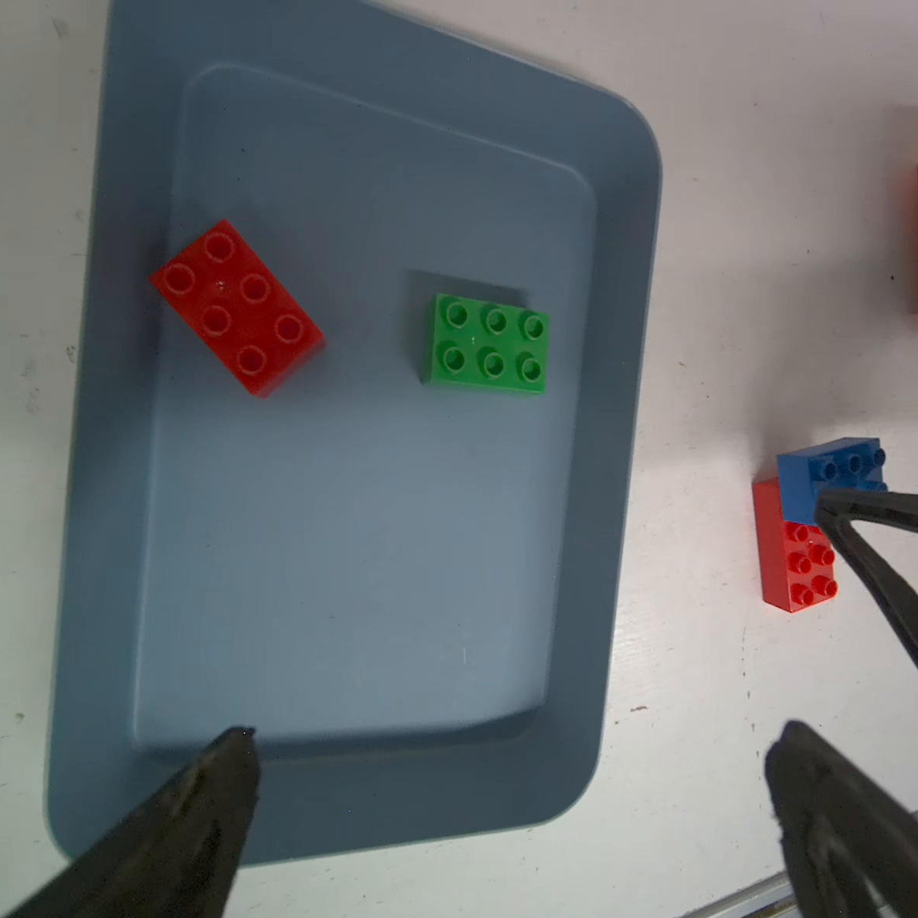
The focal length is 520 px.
Prompt: Asked which side of the loose red brick near 235,306 the green brick near 489,344 is on, which answer would be a lie, right or left? Answer in JSON.
Response: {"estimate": "left"}

Prompt: A vertical line sweeps across the photo from left to right. Which does it reach last, the loose red brick near 235,306 or the green brick near 489,344? Answer in JSON.
Response: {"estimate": "the green brick"}

